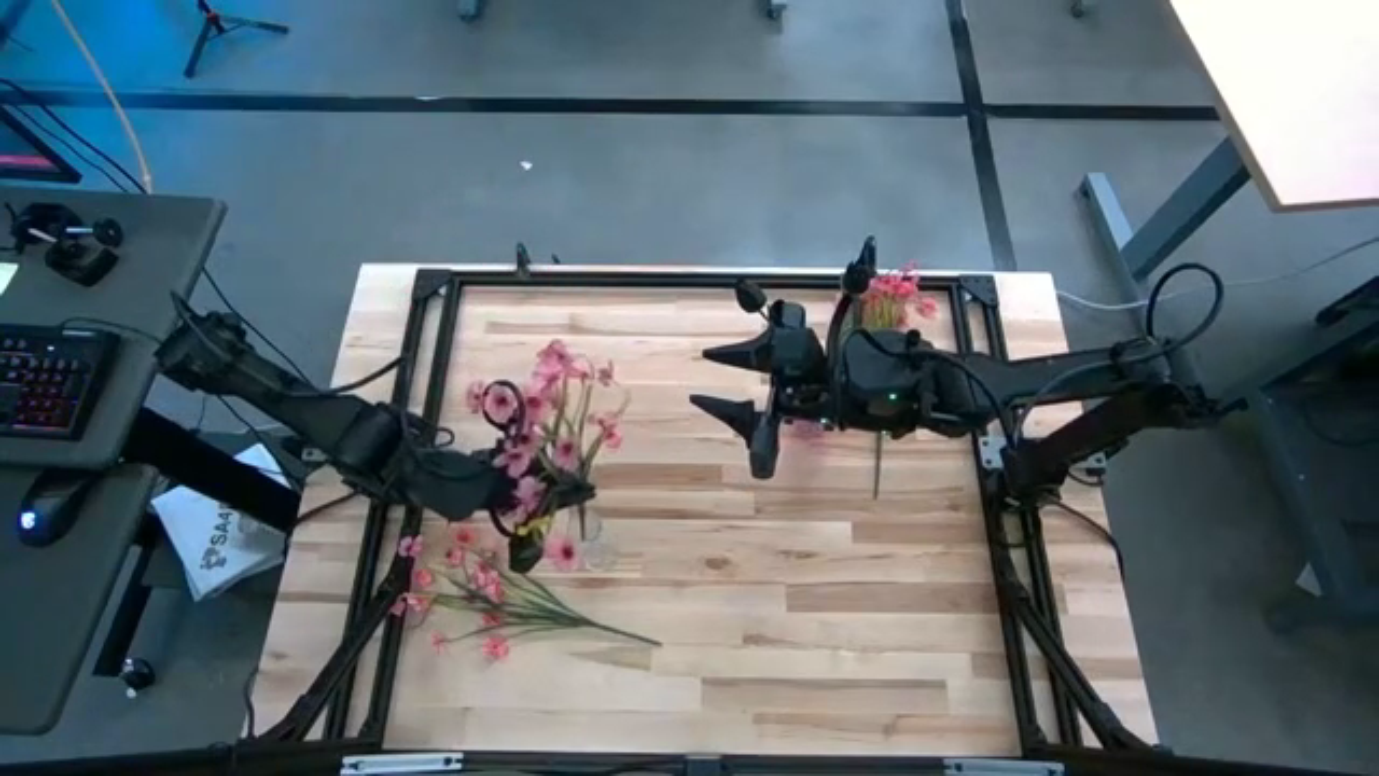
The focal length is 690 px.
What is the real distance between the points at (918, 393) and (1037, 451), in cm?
36.8
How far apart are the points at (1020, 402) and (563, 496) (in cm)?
47.6
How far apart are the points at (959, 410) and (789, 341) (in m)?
0.17
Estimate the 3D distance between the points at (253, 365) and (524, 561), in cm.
33.1
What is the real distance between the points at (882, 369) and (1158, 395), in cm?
29.2
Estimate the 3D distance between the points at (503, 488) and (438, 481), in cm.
9.0
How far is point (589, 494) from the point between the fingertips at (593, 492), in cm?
1.3
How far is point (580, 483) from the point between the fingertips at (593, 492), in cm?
2.2
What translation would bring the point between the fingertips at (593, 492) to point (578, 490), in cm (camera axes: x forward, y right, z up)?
-2.0, -1.4, 0.5
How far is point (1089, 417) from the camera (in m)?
0.80
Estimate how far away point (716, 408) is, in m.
0.68
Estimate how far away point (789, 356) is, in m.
0.61
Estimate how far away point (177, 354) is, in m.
0.72
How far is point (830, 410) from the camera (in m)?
0.66
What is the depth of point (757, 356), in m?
0.71
